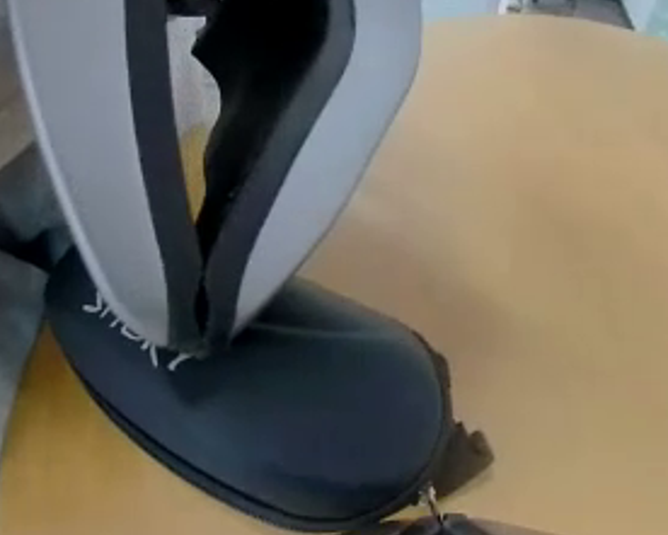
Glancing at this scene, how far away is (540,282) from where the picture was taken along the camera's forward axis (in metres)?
0.150

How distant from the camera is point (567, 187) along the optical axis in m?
0.185

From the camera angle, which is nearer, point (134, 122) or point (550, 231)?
point (134, 122)

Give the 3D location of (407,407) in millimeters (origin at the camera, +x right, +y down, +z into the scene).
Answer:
(19, 38, 93)

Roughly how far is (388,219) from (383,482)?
0.136m

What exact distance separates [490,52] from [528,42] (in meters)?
0.059

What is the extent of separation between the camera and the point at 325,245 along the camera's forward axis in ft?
0.617

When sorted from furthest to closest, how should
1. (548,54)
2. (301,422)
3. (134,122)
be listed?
(548,54), (301,422), (134,122)

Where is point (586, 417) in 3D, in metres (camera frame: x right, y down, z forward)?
(0.094, 0.055, 0.108)

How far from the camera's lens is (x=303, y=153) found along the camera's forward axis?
104mm

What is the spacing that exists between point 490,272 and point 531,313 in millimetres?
28

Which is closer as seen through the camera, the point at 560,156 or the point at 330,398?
the point at 330,398

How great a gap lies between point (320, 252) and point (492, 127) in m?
0.148

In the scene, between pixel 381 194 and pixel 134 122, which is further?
pixel 381 194

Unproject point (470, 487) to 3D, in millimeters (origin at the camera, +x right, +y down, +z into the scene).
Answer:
(44, 76, 104)

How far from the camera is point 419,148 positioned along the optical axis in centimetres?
22.5

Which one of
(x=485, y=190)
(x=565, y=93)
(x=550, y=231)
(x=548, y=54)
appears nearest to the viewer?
(x=550, y=231)

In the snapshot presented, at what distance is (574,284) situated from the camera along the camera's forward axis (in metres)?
0.145

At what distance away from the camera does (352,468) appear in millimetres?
82

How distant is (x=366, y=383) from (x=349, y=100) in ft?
0.274

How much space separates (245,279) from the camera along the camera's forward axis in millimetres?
102

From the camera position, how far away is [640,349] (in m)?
0.118

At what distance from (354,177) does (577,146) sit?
18.8 cm
